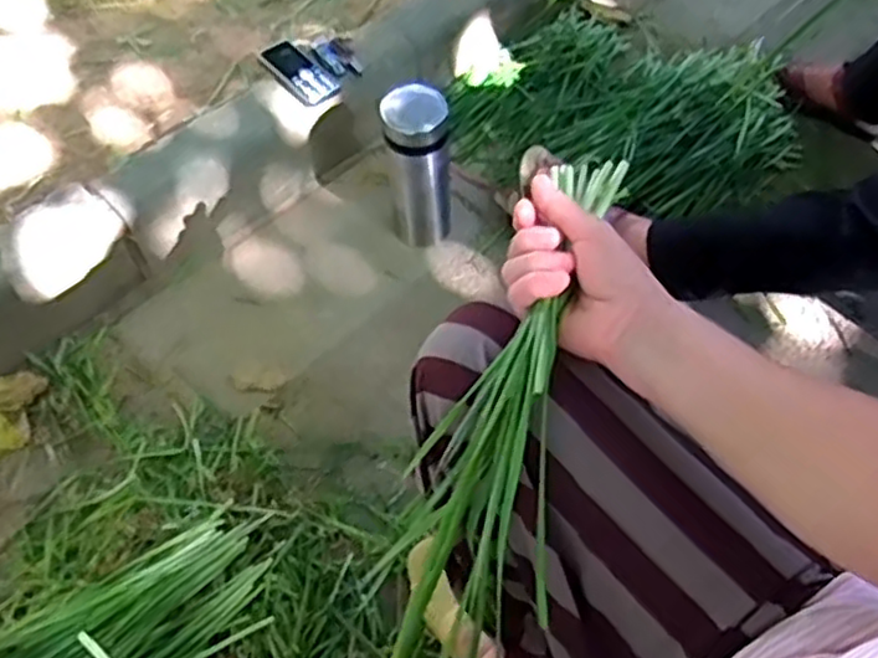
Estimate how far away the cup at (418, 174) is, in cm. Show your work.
Endpoints: (409, 83), (433, 245)
True size ≈ 22.4 cm
Size in the image = √((433 - 409)² + (245 - 83)²) = 164 px
Focal length ≈ 800 px
Depth = focal length × true size / size in the image = 800 × 22.4 / 164 = 109.3 cm
